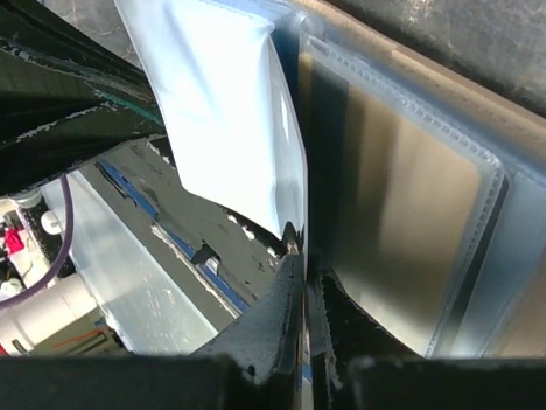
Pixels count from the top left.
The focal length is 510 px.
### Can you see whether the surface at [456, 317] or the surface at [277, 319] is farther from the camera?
The surface at [456, 317]

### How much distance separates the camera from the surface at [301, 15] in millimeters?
122 millimetres

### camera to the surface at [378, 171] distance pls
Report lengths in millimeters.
123 millimetres

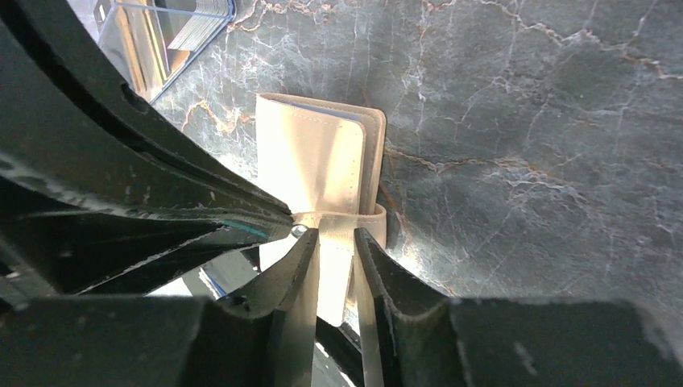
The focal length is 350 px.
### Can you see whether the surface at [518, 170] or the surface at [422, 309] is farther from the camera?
The surface at [518, 170]

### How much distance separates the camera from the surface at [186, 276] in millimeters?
346 millimetres

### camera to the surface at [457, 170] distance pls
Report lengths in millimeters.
128 millimetres

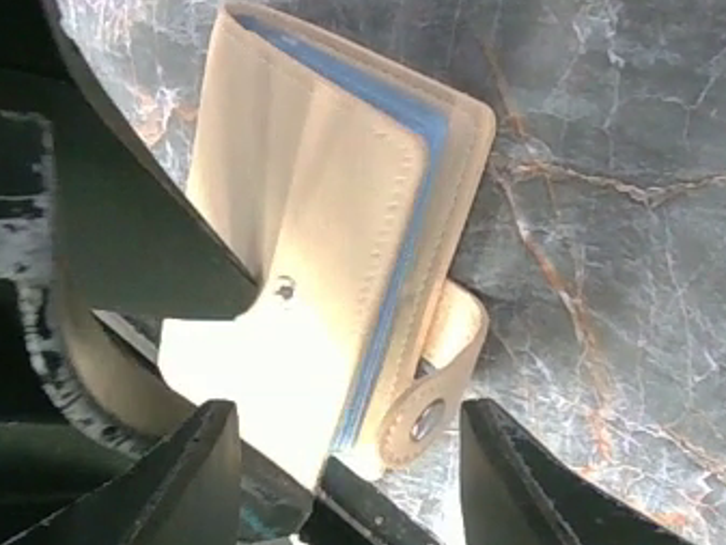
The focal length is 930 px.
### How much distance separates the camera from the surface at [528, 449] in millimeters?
115 millimetres

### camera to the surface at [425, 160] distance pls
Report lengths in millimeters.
195 millimetres

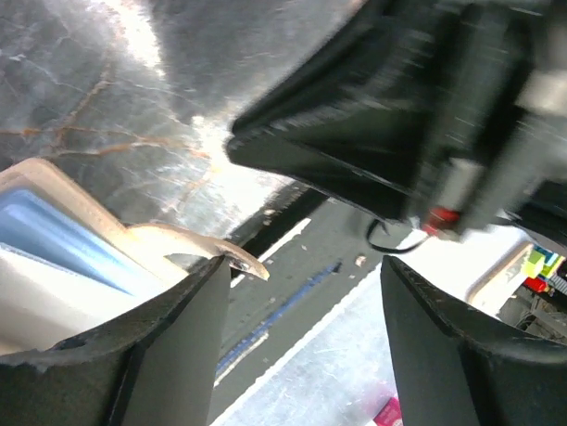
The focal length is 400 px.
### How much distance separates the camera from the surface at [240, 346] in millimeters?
296 millimetres

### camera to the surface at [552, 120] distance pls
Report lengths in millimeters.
80 millimetres

